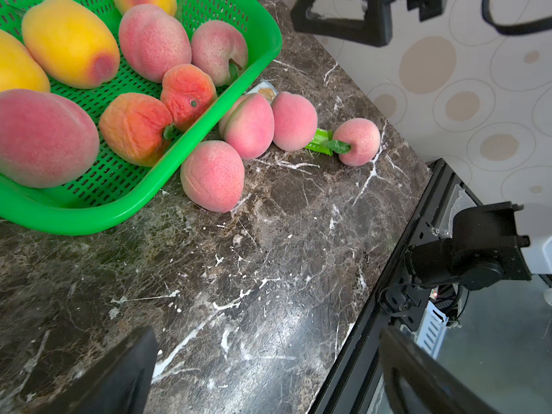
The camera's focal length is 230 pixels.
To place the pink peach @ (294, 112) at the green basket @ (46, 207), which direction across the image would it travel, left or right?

Left.

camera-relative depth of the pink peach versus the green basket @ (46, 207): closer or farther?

Farther.

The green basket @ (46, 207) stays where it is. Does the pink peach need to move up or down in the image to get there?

Down.

